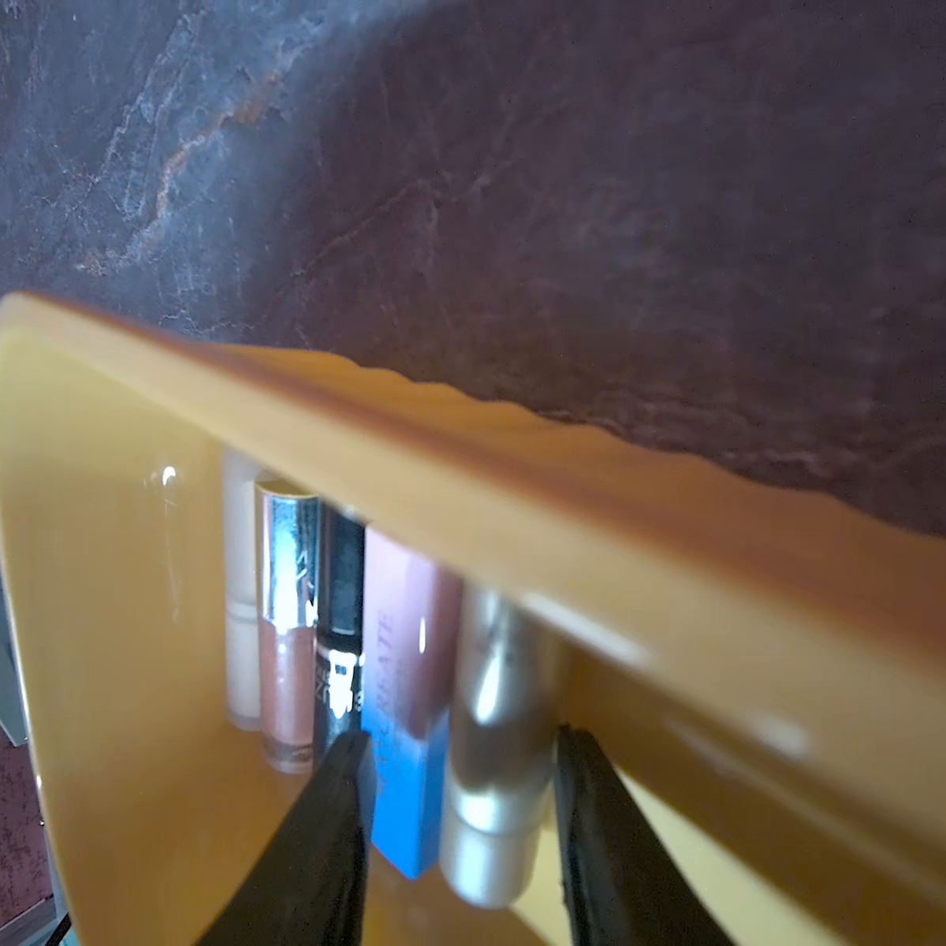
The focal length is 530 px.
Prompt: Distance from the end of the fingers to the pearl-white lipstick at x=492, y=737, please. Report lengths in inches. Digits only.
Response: 0.4

